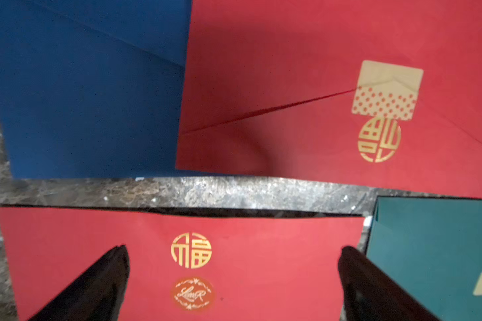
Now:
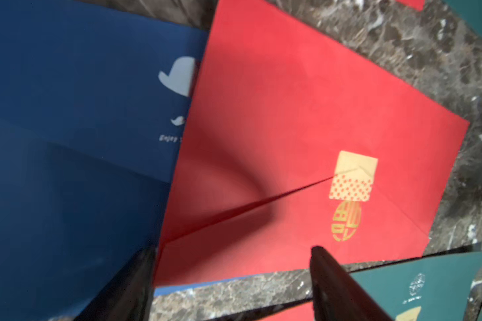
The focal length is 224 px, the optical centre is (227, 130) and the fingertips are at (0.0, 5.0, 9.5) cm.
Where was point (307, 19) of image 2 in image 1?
out of view
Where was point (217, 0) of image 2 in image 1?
out of view
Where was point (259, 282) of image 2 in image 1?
[296, 187]
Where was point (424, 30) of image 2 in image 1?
out of view
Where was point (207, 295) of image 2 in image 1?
[246, 187]
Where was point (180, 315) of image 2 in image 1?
[226, 199]
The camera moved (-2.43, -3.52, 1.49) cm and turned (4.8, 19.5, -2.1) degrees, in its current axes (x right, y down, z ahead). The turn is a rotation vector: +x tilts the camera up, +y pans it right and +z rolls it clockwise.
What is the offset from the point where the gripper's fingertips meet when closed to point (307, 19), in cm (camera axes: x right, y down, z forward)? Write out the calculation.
Match in image 1: out of view, so can't triangulate
Depth ≈ 10.5 cm
Right of the camera ≈ 3.8 cm
Down from the camera ≈ -4.9 cm
Offset = (right, down, depth) − fingertips = (3.8, -4.9, 10.5) − (0.0, 5.0, 9.5) = (3.8, -9.9, 1.0) cm
Between the fingers? no
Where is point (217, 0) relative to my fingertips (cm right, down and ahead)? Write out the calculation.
Match in image 1: out of view, so can't triangulate
Depth ≈ 8.8 cm
Right of the camera ≈ -0.4 cm
Down from the camera ≈ -4.8 cm
Offset = (right, down, depth) − fingertips = (-0.4, -4.8, 8.8) − (0.0, 5.0, 9.5) = (-0.4, -9.8, -0.7) cm
Between the fingers? no
